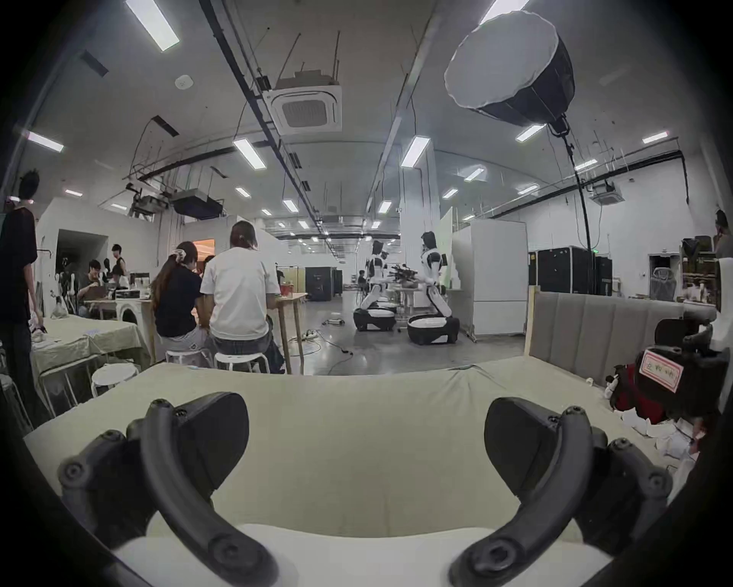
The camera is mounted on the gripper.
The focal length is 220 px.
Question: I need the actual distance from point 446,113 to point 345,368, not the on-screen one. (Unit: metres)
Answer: approx. 5.6 m

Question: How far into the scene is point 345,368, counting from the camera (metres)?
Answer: approx. 2.1 m

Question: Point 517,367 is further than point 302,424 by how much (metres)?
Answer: approx. 0.3 m

